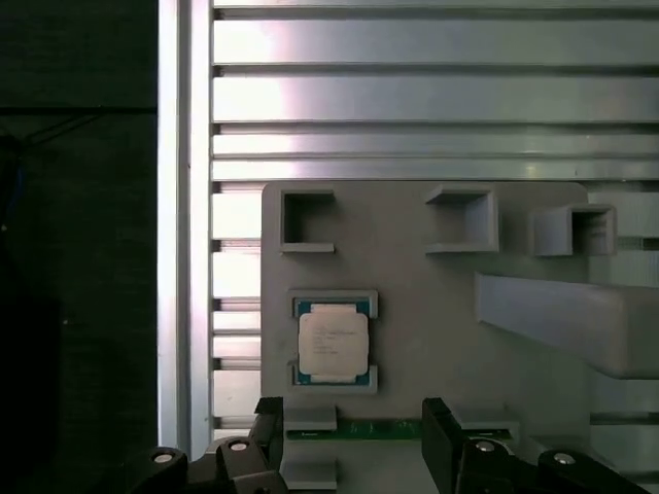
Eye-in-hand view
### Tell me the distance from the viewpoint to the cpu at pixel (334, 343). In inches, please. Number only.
10.0

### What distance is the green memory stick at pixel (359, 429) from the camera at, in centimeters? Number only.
25.4

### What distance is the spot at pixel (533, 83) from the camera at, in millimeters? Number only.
278

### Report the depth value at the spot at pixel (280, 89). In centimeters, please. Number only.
27.8

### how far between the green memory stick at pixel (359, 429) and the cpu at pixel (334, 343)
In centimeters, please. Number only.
5.7

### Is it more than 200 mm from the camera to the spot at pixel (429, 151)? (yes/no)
yes

